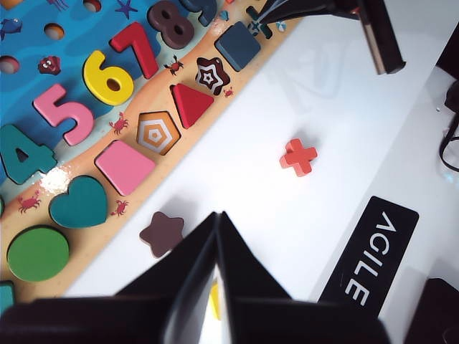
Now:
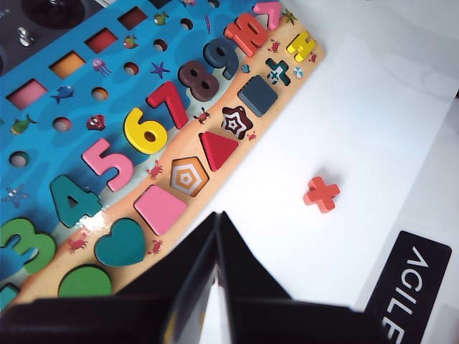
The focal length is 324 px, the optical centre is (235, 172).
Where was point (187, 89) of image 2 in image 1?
[157, 33]
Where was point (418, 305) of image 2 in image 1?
[384, 268]
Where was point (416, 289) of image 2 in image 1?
[383, 253]
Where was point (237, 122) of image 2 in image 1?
[212, 76]
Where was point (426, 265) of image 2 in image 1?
[394, 230]
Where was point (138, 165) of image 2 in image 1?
[99, 117]
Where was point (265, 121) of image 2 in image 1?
[243, 77]
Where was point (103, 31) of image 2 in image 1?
out of view
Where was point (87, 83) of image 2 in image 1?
[39, 17]
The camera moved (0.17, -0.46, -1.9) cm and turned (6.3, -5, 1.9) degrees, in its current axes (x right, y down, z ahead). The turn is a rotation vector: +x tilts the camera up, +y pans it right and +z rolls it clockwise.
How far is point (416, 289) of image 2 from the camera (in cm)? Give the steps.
In image 1: (383, 253)
Lens distortion: small
With the camera's turn undone = (383, 253) rotated by (-6.3, 5, -1.9) degrees = (428, 291)
Disparity in x = 428 - 416 = 12 px
Pixels from centre = 428 - 235 = 193 px
Depth = (focal length × move right - pixels from centre × move ahead) / disparity = (324 × 0.17 - 193 × (-1.9)) / 12 = (55.08 - (-366.7)) / 12 = 421.78 / 12 = 35.1 cm
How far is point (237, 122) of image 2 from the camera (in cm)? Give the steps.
In image 1: (212, 76)
Lens distortion: small
With the camera's turn undone = (212, 76) rotated by (-6.3, 5, -1.9) degrees = (238, 114)
Disparity in y = 114 - 122 = -8 px, too small to triangulate
Depth by eye ≈ 31.9 cm
